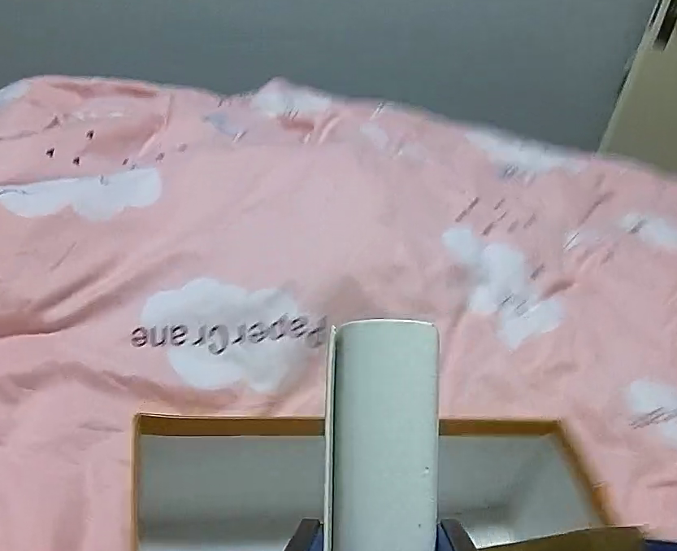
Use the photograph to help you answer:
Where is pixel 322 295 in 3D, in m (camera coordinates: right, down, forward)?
(-0.015, 0.017, 0.550)

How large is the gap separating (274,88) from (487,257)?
58.4 cm

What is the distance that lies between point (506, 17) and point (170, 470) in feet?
6.226

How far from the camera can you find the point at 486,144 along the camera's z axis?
1102mm

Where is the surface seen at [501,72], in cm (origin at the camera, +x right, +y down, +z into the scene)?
(52.7, -70.5, 194.3)

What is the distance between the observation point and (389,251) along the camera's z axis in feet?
1.945

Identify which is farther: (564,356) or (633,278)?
(633,278)

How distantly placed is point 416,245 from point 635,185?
0.779 metres

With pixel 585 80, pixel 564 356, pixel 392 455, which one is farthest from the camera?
pixel 585 80

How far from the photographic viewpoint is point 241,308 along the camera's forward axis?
53.5 cm

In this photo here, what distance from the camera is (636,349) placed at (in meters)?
0.671

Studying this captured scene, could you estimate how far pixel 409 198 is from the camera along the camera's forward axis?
682 millimetres

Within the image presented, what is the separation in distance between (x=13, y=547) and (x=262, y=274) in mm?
318

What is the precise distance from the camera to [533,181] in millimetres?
969

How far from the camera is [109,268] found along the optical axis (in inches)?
21.00

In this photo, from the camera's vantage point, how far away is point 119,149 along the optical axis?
755 millimetres

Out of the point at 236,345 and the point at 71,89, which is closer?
the point at 236,345

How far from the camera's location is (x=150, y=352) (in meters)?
0.500

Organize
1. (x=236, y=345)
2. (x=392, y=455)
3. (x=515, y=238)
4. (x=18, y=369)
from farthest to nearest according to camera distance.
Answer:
1. (x=515, y=238)
2. (x=236, y=345)
3. (x=18, y=369)
4. (x=392, y=455)

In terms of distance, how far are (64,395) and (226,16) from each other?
5.292ft

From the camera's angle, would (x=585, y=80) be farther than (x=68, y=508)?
Yes

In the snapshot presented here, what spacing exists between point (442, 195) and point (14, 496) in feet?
1.848

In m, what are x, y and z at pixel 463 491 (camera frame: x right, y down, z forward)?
(0.094, 0.162, 0.435)
